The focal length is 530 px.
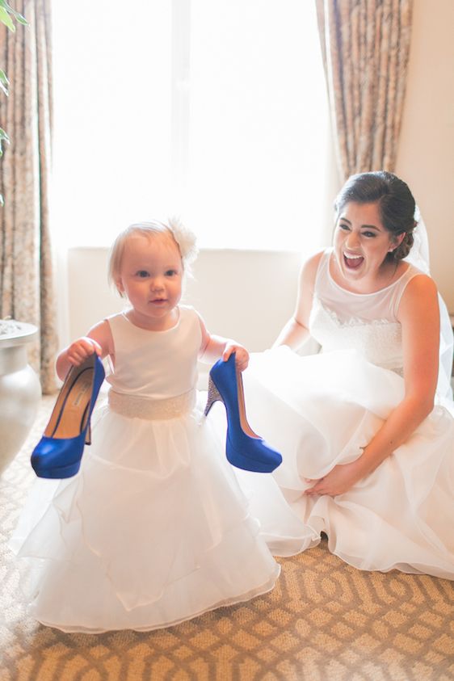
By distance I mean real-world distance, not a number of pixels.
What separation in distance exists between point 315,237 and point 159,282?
203 centimetres

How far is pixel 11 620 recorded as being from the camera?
1.18m

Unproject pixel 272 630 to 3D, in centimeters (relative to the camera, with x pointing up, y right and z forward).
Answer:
(-64, 10, 117)

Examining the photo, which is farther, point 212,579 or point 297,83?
point 297,83

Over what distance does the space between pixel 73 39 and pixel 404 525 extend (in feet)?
9.31

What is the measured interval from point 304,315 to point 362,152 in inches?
51.5

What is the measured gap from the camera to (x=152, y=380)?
117 cm

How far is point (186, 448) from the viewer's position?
1.17 m

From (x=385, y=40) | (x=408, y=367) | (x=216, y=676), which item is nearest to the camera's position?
(x=216, y=676)

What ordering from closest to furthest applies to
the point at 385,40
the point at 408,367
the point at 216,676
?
the point at 216,676
the point at 408,367
the point at 385,40

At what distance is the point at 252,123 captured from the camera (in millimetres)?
3014

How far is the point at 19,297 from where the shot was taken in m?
2.77

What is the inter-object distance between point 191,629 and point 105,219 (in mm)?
2381

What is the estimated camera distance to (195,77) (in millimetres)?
2955

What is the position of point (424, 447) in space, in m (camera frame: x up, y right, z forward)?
(-0.30, 0.55, 1.47)

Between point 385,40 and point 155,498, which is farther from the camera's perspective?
point 385,40

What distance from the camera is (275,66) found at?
9.66ft

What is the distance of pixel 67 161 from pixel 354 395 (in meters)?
2.19

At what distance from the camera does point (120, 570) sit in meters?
1.08

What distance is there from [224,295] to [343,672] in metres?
2.25

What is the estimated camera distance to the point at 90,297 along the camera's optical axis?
3.03m

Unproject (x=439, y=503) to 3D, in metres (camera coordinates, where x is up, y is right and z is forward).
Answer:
(-0.44, 0.58, 1.44)
